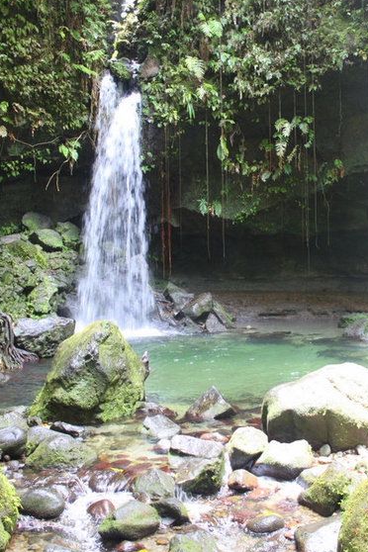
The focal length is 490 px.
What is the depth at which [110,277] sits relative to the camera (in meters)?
12.9

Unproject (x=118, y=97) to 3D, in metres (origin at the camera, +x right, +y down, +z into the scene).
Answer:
(-1.78, -4.85, 13.22)

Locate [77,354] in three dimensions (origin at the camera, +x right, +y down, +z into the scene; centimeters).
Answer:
(-122, 90, 566)

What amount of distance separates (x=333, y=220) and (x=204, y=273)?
433cm

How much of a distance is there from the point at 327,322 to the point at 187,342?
4.48 meters

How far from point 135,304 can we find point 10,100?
580 centimetres

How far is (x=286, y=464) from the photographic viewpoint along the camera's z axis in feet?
13.7

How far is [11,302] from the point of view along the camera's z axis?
10577 mm

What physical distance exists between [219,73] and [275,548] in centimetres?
1140

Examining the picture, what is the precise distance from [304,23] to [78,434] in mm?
10999

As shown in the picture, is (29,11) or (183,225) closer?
(29,11)

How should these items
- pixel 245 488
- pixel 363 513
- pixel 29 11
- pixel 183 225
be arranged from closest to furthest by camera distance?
pixel 363 513
pixel 245 488
pixel 29 11
pixel 183 225

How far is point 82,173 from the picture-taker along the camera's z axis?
14.0 metres

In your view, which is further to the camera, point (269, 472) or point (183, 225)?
point (183, 225)

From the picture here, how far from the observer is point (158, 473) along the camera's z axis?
13.0 ft

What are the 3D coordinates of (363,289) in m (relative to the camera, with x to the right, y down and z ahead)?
(5.50, 0.41, 14.77)

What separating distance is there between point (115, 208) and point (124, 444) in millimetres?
9344

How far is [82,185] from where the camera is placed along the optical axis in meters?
14.2

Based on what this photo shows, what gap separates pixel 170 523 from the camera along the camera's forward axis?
3531 millimetres

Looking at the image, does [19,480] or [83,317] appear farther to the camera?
[83,317]

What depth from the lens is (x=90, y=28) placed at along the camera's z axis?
12.6 metres

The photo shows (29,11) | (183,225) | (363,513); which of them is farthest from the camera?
(183,225)

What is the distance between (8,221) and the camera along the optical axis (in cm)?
1375
